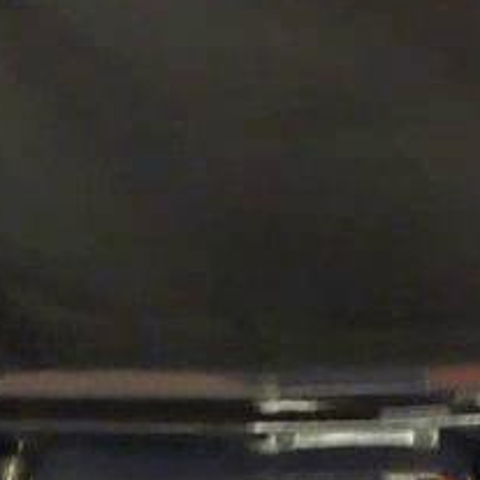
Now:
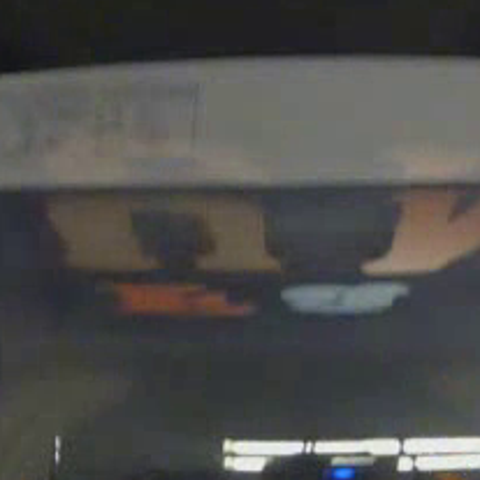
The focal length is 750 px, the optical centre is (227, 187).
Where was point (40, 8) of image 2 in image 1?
[91, 351]
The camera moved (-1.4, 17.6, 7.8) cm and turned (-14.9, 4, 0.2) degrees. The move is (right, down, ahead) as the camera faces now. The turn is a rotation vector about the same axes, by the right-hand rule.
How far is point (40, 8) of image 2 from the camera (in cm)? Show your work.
Match in image 1: (91, 351)
Lens distortion: too large to triangulate
Depth ≈ 61.8 cm
